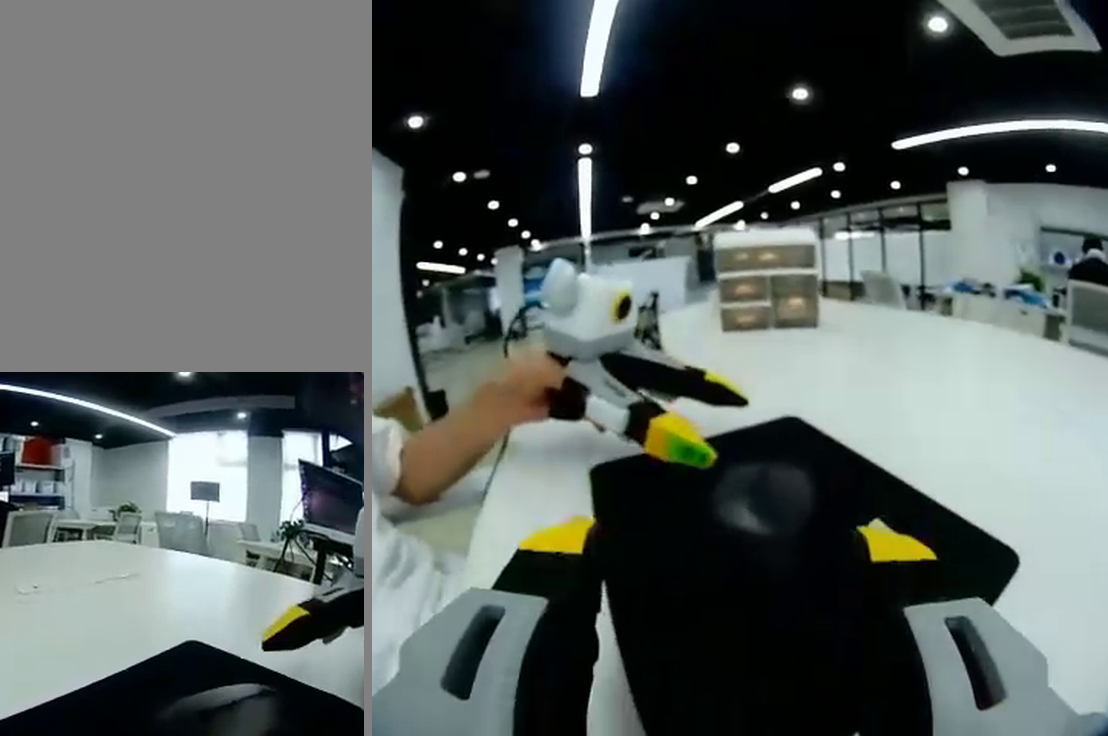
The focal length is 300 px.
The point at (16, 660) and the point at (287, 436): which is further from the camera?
point at (287, 436)
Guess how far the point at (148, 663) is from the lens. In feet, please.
0.8
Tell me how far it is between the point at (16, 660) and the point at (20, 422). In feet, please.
19.2
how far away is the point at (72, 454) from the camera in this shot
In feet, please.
18.9
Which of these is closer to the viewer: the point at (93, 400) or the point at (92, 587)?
point at (92, 587)
